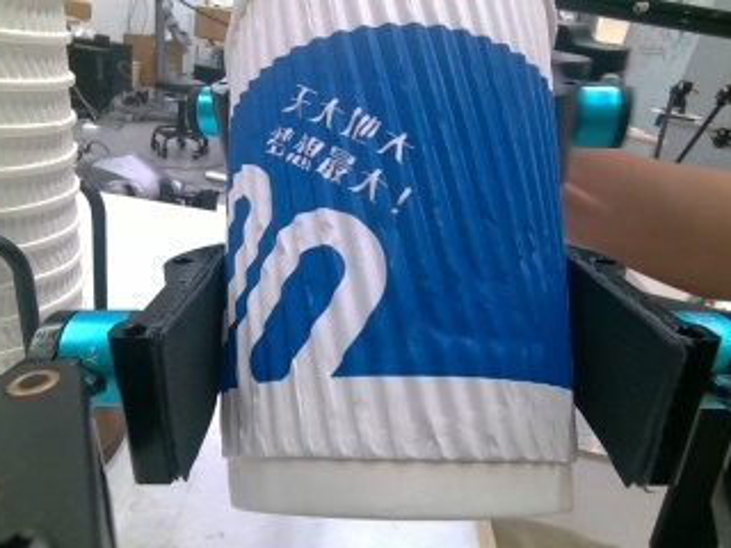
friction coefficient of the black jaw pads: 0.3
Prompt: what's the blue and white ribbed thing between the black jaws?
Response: It's a paper cup with a ribbed, printed outer wall.

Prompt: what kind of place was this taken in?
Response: It's an indoor room that looks like a lab or workshop.

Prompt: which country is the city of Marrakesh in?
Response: Marrakesh is in Morocco.

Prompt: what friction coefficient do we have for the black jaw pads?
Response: The friction coefficient of the black jaw pads is 0.3.

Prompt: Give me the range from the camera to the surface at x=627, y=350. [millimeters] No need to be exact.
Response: About 80 millimetres

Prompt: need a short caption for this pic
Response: Black jaws gripping a printed item

